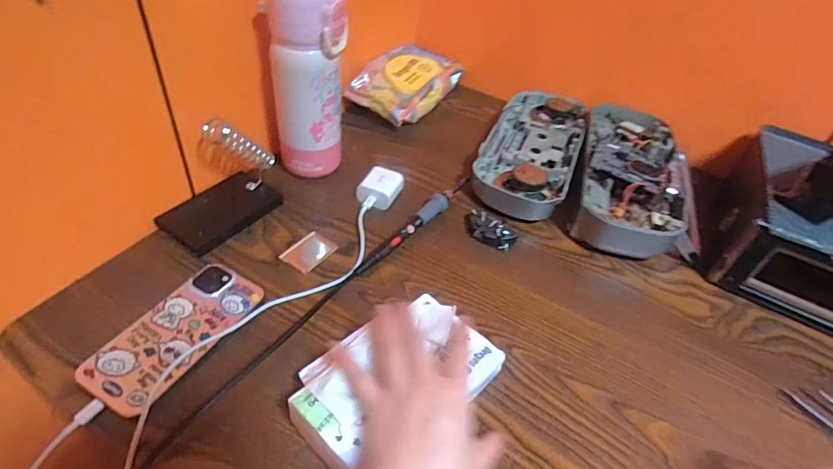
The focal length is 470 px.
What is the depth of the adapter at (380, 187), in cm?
55.7
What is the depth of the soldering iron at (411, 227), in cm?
52.3
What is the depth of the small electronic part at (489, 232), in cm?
52.7
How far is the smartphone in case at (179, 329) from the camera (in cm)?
39.6
